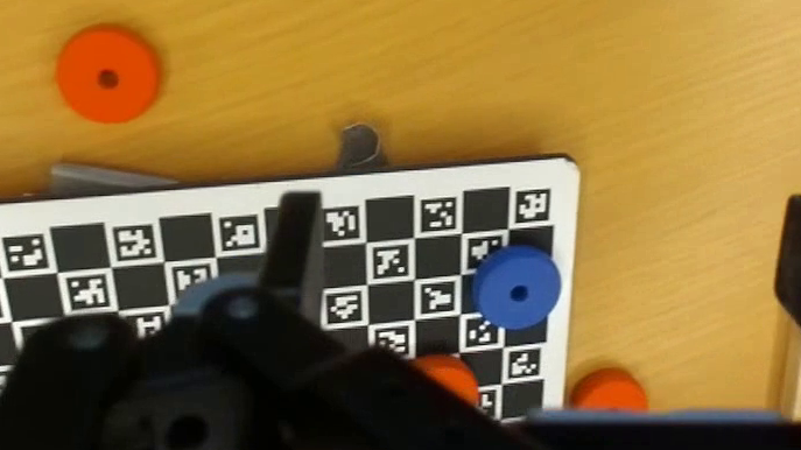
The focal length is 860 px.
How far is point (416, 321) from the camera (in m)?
0.366
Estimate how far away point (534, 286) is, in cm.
35.7
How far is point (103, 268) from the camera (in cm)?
33.2
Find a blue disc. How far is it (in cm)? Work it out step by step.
Location: (515, 282)
Opposite edges: (472, 287), (560, 287)
Span in the image = 560 − 472 = 88 px
True span ≈ 3.7 cm
Depth = focal length × true span / span in the image = 860 × 3.7 / 88 = 36.2 cm
